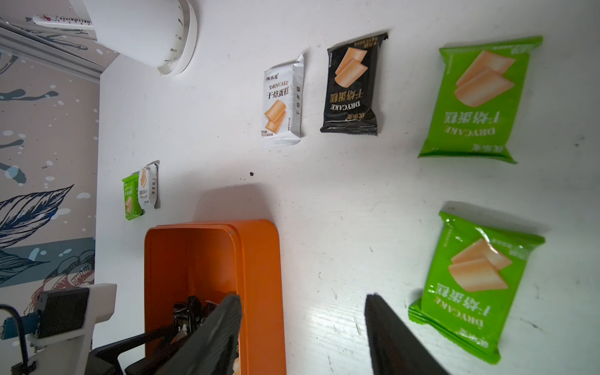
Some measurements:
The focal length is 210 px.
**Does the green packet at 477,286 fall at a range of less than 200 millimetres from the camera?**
Yes.

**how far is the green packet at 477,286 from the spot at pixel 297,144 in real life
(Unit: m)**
0.181 metres.

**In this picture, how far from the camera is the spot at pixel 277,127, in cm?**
22.5 centimetres.

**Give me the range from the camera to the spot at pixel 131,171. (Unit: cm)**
45.3 centimetres.

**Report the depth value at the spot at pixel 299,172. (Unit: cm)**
22.5 centimetres.

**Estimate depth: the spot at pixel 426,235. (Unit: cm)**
16.1 centimetres.

